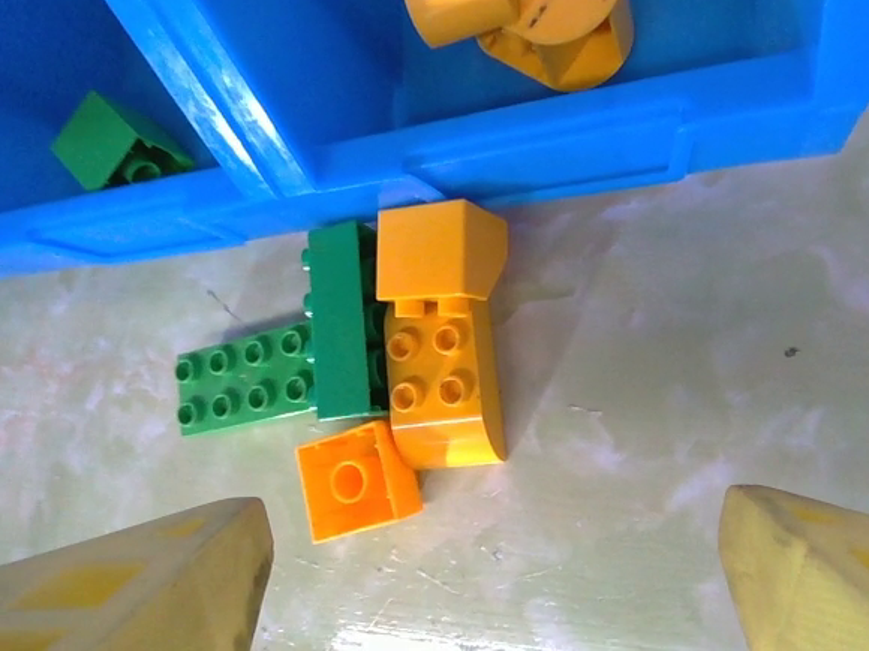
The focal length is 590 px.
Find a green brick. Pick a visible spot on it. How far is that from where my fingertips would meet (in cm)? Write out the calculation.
Where the fingertips would meet: pixel (494, 520), depth ≈ 9.3 cm
Green brick: pixel (247, 380), depth ≈ 20.8 cm
Ahead = object depth − fingertip depth = 20.8 − 9.3 = 11.5 cm
Right of the fingertips ≈ -8.6 cm
Down from the fingertips ≈ -0.5 cm
Straight-line distance = √(ahead² + right² + down²) = √(11.5² + (-8.6)² + (-0.5)²) = 14.4 cm
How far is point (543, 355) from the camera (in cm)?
19.5
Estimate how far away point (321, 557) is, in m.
0.209
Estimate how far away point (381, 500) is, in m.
0.185
